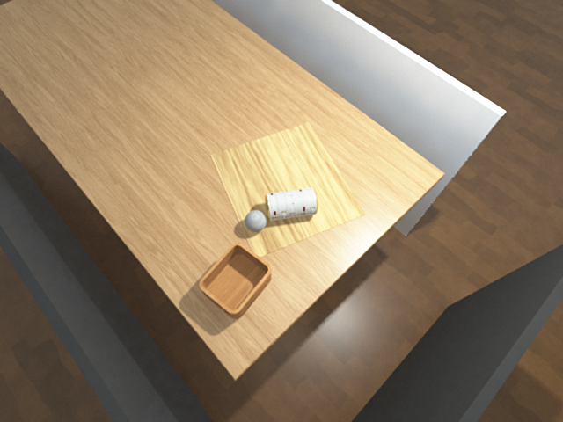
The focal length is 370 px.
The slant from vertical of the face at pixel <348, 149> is 90°.
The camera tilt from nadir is 27°.
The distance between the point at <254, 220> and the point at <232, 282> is 6 in.
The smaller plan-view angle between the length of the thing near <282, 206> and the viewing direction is 78°.
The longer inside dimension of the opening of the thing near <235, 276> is 5 in.
